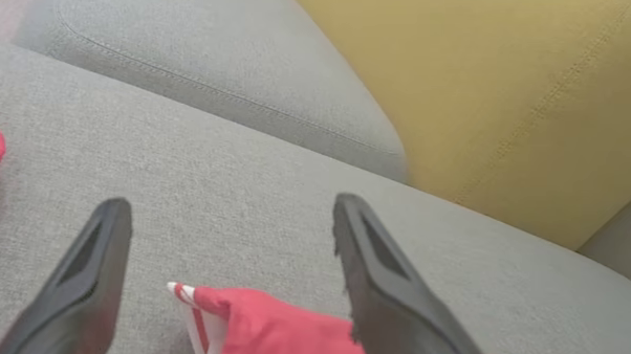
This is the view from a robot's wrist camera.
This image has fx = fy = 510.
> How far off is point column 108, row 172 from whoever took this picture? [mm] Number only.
287
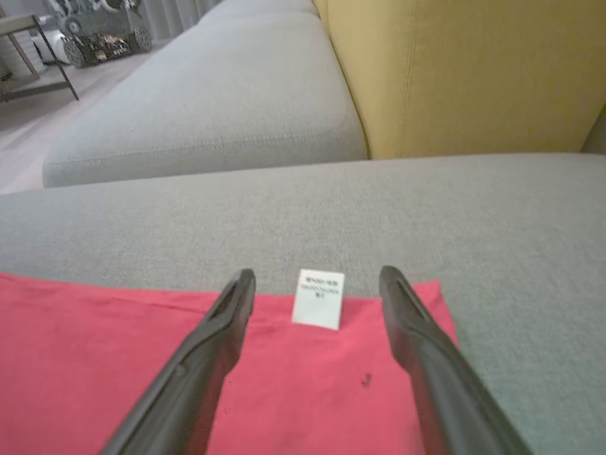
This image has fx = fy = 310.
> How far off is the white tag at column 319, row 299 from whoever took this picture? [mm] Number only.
182
